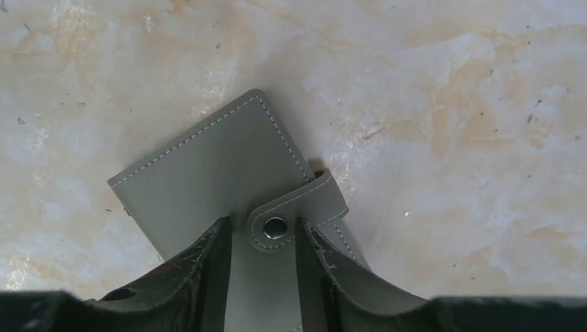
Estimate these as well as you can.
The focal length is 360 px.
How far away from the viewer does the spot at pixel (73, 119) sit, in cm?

Around 15.0 centimeters

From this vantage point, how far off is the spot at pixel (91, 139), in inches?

Around 6.0 inches

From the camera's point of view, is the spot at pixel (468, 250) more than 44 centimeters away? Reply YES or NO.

NO

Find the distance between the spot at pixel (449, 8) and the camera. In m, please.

Around 0.150 meters

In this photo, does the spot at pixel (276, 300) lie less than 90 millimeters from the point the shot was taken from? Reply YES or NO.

NO

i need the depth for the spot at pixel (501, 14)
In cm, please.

Around 15.2 centimeters

